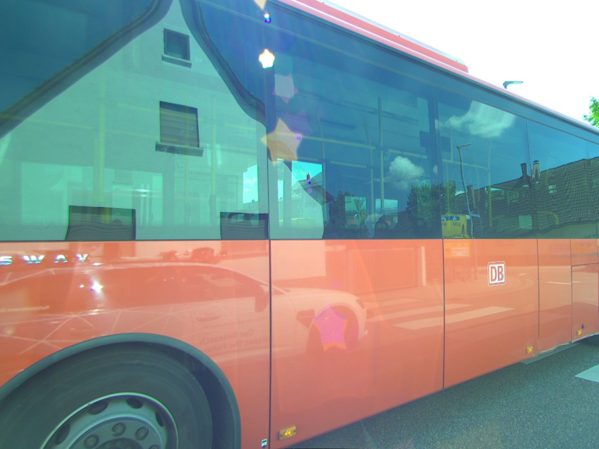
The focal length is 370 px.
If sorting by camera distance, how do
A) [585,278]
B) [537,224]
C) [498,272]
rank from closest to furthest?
[498,272], [537,224], [585,278]

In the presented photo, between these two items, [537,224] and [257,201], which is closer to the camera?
[257,201]

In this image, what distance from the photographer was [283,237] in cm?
212

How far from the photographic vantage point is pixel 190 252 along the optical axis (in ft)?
5.89

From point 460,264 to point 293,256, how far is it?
64.1 inches

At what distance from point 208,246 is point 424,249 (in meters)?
1.69

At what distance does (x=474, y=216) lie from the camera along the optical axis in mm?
3007

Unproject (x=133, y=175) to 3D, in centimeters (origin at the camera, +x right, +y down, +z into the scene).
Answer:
(-78, -22, 179)

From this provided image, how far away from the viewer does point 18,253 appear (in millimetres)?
1469

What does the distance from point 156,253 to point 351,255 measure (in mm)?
1202

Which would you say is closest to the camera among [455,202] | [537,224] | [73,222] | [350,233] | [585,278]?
[73,222]

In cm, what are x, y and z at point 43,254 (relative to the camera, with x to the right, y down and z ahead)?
(-101, 11, 151)

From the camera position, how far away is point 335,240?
2348 mm

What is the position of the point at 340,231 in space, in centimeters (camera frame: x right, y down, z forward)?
(26, 4, 233)

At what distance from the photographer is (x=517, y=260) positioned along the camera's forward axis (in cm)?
348

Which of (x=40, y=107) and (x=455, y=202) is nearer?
(x=455, y=202)

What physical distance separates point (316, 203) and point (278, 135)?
18.3 inches

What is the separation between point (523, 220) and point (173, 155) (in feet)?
11.0

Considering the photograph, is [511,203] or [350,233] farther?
[511,203]

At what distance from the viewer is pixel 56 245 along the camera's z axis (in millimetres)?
1581

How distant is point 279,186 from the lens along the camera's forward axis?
2.12 m

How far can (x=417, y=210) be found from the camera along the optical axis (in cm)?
274

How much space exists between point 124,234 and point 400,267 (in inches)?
70.2
